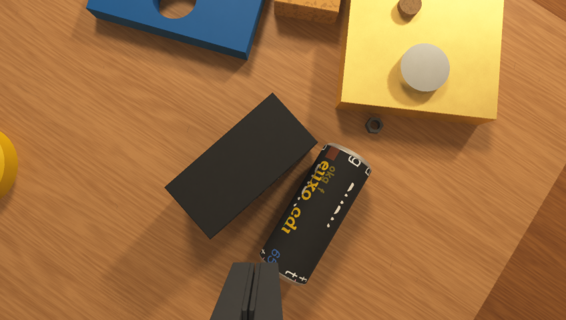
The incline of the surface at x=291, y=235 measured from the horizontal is 26 deg.
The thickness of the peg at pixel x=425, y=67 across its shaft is 4.9 cm.
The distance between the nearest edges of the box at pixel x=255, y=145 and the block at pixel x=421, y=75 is 5.1 cm.
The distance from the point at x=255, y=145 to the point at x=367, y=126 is 13.2 cm.
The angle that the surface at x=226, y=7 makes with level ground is 0 deg.
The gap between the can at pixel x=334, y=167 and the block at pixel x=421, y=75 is 4.3 cm.
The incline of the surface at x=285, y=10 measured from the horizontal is 90 deg.
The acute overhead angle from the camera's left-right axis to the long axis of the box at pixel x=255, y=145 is 42 deg.
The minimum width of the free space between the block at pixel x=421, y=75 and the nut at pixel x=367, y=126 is 0.6 cm.
